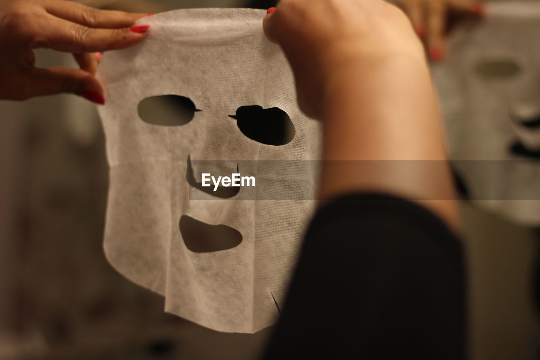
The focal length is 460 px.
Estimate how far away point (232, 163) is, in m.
0.314
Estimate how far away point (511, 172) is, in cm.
44.4
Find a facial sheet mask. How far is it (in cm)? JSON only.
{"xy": [175, 151], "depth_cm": 33.2}
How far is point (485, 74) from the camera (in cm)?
44.5
